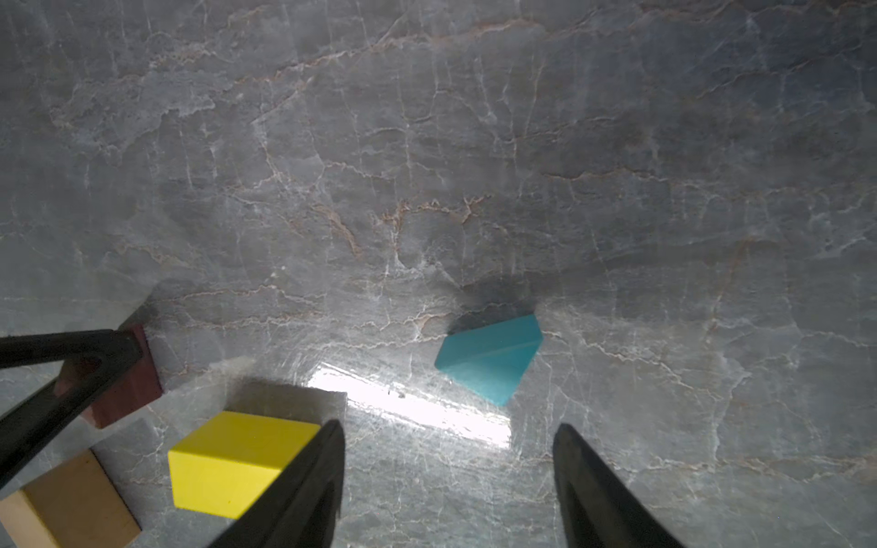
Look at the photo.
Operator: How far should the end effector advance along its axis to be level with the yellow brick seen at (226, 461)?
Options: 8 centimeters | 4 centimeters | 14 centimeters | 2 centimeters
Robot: 2 centimeters
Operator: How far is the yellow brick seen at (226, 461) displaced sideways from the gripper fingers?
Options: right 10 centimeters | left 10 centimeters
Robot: left 10 centimeters
